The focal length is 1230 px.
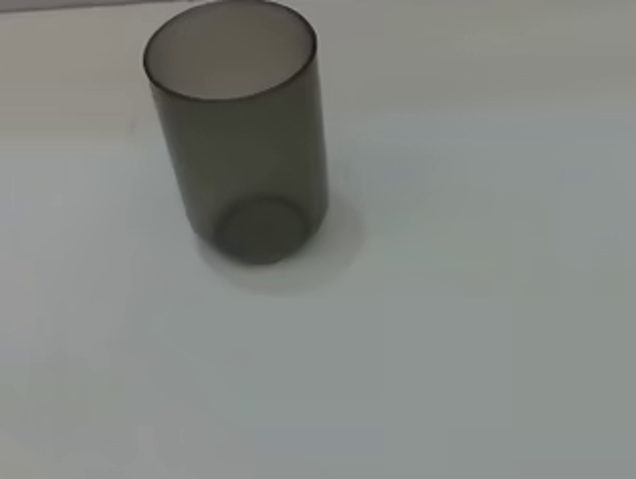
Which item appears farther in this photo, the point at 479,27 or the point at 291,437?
the point at 479,27

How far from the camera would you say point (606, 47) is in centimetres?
65.9

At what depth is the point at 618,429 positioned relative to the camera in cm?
48.3

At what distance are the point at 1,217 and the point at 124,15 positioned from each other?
0.566 ft

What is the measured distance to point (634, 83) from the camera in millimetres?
635

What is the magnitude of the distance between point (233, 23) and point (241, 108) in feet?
0.197

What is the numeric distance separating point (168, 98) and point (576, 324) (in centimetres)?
19.6

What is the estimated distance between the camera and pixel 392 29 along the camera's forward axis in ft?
2.256

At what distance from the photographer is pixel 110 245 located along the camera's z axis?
581 mm

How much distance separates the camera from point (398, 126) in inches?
24.66

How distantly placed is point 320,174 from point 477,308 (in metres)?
0.092

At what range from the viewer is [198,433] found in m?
0.500

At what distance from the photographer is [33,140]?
0.642 metres

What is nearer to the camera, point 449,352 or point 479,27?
point 449,352

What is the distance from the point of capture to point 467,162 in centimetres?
60.2

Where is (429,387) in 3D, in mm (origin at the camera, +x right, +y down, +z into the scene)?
(46, 61, 506)

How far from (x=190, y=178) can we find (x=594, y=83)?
233 millimetres

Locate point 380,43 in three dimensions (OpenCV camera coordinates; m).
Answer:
(0.035, -0.108, 0.679)

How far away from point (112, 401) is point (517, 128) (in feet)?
0.805

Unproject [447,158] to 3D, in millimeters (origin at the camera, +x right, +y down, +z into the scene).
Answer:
(64, -40, 604)
